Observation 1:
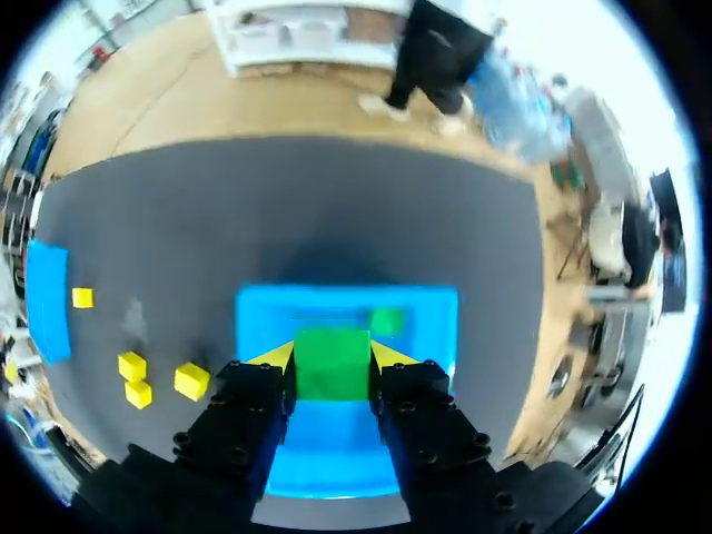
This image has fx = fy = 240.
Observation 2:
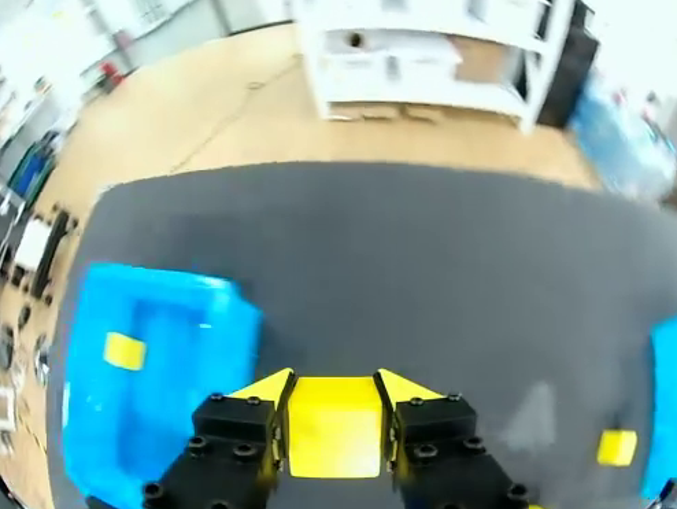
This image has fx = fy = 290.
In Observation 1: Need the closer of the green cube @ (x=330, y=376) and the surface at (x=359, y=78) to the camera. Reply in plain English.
The nearer to the camera, of the green cube @ (x=330, y=376) and the surface at (x=359, y=78), is the green cube @ (x=330, y=376).
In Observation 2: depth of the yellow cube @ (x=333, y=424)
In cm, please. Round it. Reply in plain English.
Seen from the camera, the yellow cube @ (x=333, y=424) lies at a depth of 9 cm.
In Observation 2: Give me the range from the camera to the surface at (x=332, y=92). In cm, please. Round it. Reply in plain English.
Along the camera's viewing axis, the surface at (x=332, y=92) is 127 cm out.
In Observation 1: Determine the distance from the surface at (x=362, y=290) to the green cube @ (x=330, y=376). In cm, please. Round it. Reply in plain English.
Going straight from the surface at (x=362, y=290) to the green cube @ (x=330, y=376) covers 8 cm.
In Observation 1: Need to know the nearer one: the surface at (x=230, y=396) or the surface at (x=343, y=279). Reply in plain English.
Between the surface at (x=230, y=396) and the surface at (x=343, y=279), the one closer to the camera is the surface at (x=230, y=396).
